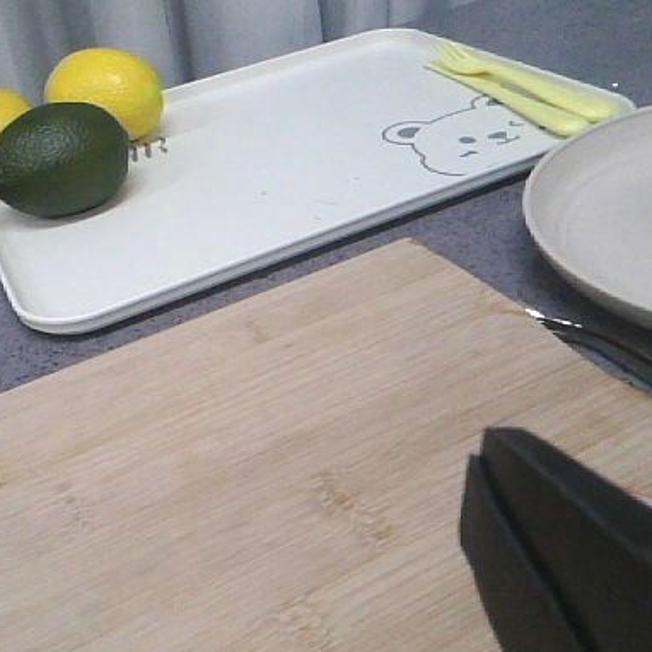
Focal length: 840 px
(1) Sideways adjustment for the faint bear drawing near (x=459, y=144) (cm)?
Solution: Around 15.3 cm right.
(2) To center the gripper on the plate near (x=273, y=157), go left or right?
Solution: right
